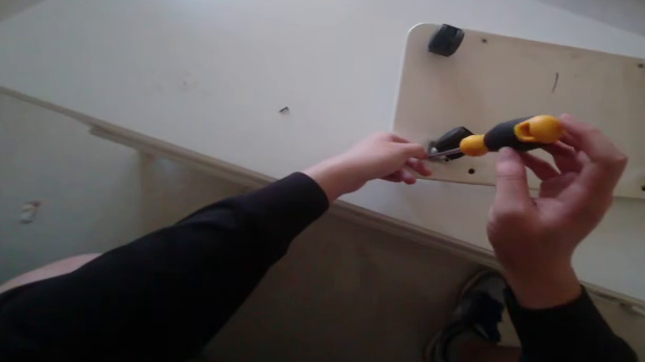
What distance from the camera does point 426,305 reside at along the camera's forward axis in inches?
32.77

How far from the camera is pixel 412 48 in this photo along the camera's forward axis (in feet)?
1.272

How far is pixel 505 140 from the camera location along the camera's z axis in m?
0.213

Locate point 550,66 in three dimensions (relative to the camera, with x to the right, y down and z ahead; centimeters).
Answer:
(32.2, -21.1, 38.1)

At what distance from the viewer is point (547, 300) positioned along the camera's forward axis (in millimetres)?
212

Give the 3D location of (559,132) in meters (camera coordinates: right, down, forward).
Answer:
(0.149, -0.039, 0.178)

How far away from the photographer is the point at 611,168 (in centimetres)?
15.3

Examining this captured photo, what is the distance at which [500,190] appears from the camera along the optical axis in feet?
0.668

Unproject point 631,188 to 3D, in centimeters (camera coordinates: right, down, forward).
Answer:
(42.8, 2.1, 38.7)

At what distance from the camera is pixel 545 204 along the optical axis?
0.627ft

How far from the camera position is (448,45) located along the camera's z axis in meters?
0.346

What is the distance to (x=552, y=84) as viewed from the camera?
38.1cm
